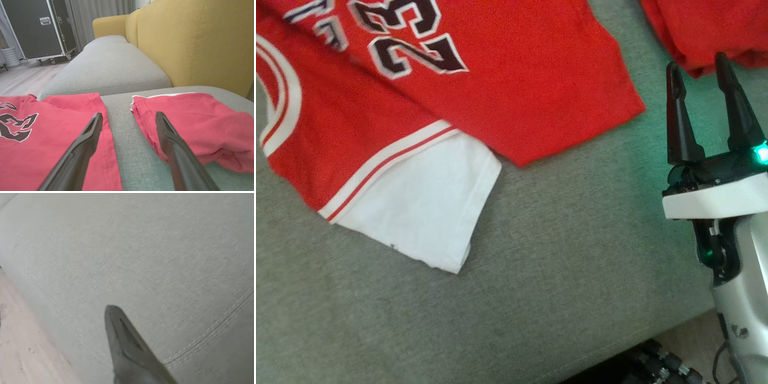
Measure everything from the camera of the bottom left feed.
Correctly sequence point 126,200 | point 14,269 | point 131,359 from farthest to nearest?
1. point 14,269
2. point 126,200
3. point 131,359

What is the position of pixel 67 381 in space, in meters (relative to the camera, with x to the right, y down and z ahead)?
(-0.161, 0.260, 0.748)

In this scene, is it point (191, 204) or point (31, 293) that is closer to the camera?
point (191, 204)

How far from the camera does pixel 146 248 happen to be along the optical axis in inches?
16.31

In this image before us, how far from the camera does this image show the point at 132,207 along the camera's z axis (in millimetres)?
508

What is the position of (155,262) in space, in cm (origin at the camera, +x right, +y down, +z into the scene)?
(3.5, -3.3, 38.8)

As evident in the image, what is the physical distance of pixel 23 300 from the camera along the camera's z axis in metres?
1.141

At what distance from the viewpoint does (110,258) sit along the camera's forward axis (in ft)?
1.430

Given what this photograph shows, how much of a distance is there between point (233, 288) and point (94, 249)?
229mm

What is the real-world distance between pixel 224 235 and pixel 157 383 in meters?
0.336

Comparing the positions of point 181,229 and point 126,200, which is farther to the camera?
point 126,200

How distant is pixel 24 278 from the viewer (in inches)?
23.29

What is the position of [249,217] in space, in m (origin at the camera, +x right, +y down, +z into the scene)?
(0.146, -0.087, 0.387)

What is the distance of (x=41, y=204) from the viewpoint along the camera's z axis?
2.609ft

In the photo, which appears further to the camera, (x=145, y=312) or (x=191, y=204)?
(x=191, y=204)

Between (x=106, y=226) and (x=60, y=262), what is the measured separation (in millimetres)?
107

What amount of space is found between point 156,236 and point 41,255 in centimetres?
26.6

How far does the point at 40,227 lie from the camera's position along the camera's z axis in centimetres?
67.3

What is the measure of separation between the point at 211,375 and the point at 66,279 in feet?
0.858

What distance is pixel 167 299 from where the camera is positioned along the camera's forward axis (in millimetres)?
347

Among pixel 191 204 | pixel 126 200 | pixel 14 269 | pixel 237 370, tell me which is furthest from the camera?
pixel 14 269

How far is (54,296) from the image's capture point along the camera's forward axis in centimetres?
47.1

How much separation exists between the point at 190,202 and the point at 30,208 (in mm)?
547
